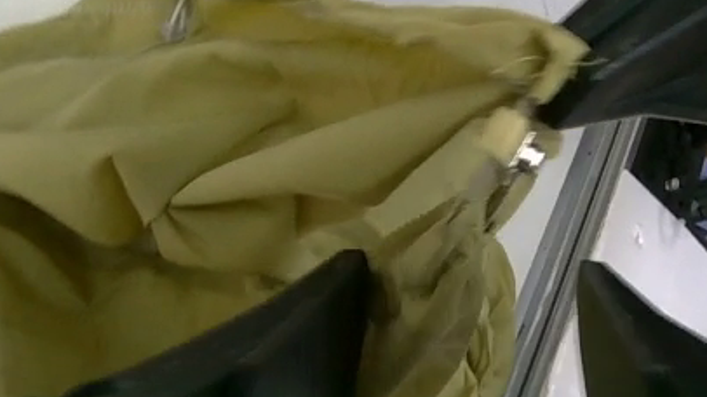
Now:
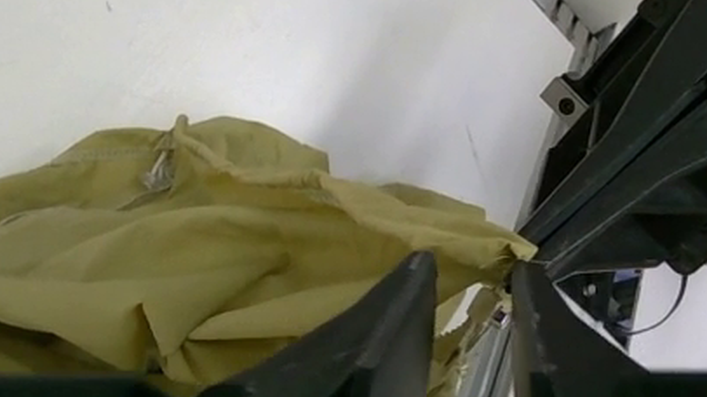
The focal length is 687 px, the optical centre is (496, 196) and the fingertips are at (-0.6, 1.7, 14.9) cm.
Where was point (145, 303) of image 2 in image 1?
[115, 158]
